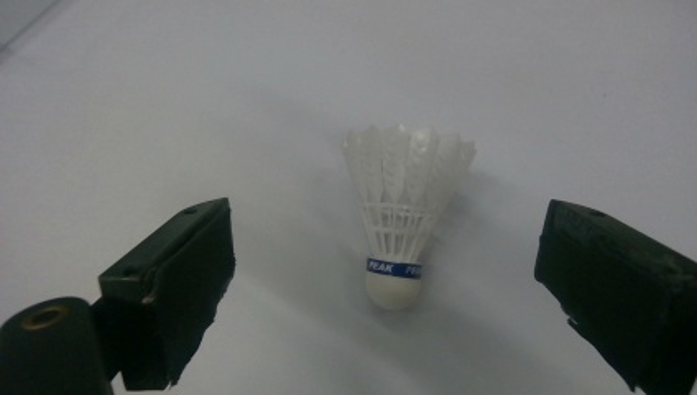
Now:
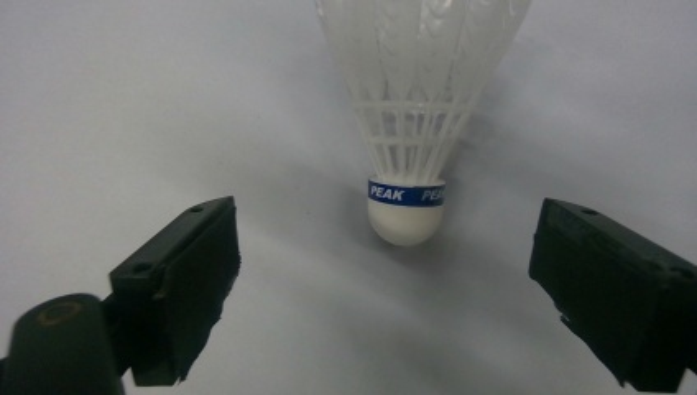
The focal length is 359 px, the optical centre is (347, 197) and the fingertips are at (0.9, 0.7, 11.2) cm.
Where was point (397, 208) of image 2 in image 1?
[388, 278]
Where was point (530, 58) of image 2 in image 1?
[482, 185]
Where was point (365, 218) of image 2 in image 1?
[363, 287]
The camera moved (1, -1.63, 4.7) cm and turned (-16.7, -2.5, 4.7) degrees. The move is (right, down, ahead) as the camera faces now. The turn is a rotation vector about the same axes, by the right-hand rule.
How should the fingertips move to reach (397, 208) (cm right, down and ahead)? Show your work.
Match in image 1: (388, 278)
Lens distortion: small
Without the rotation = (388, 278) rotated by (16.7, 2.5, -4.7) degrees = (405, 168)
Parallax in y = 168 - 208 = -40 px
Pixels from centre = 168 - 197 = -29 px
Depth = (focal length * move down - pixels from centre * move ahead) / parallax = (359 * (-1.63) - (-29) * 4.7) / (-40) = (-585.17 - (-136.3)) / (-40) = -448.87 / (-40) = 11.2 cm
Right of the camera = (x - centre x) * depth / focal length = (397 - 347) * 11.2 / 359 = 1.6 cm
Down from the camera = (y - centre y) * depth / focal length = (208 - 197) * 11.2 / 359 = 0.3 cm
Offset = (right, down, depth) - fingertips = (1.6, 0.3, 11.2) - (0.9, 0.7, 11.2) = (0.7, -0.4, 0.0) cm
Between the fingers? yes
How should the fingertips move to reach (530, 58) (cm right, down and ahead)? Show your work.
Match in image 1: (482, 185)
Lens distortion: small
Without the rotation = (482, 185) rotated by (16.7, 2.5, -4.7) degrees = (503, 62)
Parallax in x = 503 - 530 = -27 px
Pixels from centre = 503 - 347 = 156 px
Depth = (focal length * move right - pixels from centre * move ahead) / parallax = (359 * 1 - 156 * 4.7) / (-27) = (359 - 733.2) / (-27) = -374.2 / (-27) = 13.9 cm
Right of the camera = (x - centre x) * depth / focal length = (530 - 347) * 13.9 / 359 = 7.1 cm
Down from the camera = (y - centre y) * depth / focal length = (58 - 197) * 13.9 / 359 = -5.4 cm
Offset = (right, down, depth) - fingertips = (7.1, -5.4, 13.9) - (0.9, 0.7, 11.2) = (6.2, -6.1, 2.7) cm
Between the fingers? no
